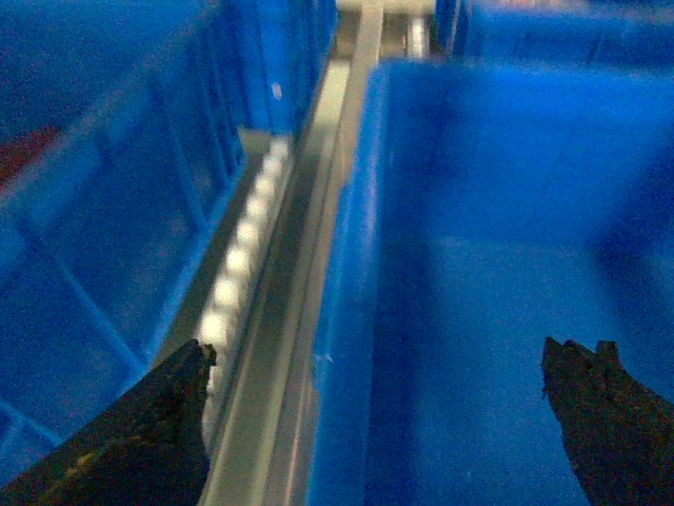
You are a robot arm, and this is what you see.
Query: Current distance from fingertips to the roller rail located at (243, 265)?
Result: 0.320 meters
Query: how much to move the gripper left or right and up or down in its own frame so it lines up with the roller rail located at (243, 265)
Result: left 0.105 meters; down 0.136 meters
